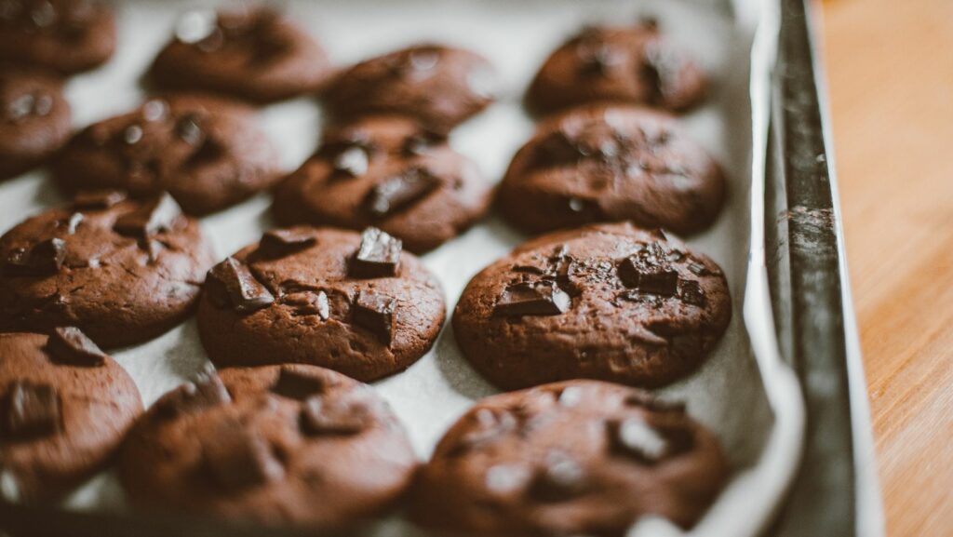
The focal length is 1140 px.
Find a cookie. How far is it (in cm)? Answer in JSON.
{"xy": [271, 449], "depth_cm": 27.0}
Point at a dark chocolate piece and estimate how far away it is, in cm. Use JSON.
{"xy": [400, 191], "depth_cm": 36.2}
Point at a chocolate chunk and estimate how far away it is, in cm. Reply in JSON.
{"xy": [239, 457], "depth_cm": 26.5}
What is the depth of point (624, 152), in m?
0.37
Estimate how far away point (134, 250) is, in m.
0.34
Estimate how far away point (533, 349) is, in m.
0.31
